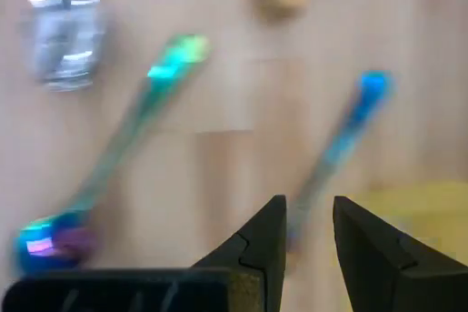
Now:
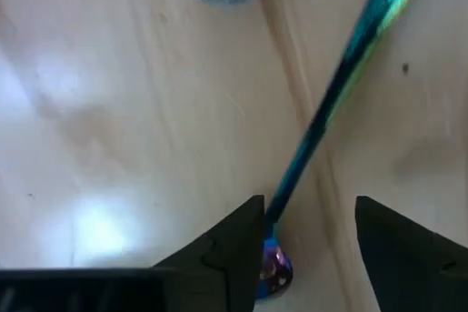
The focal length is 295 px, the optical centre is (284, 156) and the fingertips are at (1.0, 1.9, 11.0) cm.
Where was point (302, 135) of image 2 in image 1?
[100, 151]
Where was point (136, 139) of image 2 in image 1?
out of view
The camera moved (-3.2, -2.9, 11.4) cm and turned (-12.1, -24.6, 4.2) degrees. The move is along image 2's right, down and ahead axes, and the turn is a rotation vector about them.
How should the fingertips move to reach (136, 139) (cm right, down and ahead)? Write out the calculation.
Match in image 1: out of view, so can't triangulate
Depth by eye ≈ 13.0 cm
Right of the camera = (x − centre x) × depth / focal length = (136 − 284) × 13.0 / 295 = -6.5 cm
Down from the camera = (y − centre y) × depth / focal length = (139 − 156) × 13.0 / 295 = -0.7 cm
Offset = (right, down, depth) − fingertips = (-6.5, -0.7, 13.0) − (1.0, 1.9, 11.0) = (-7.5, -2.6, 2.0) cm
Would the fingertips close on that exact spot? no
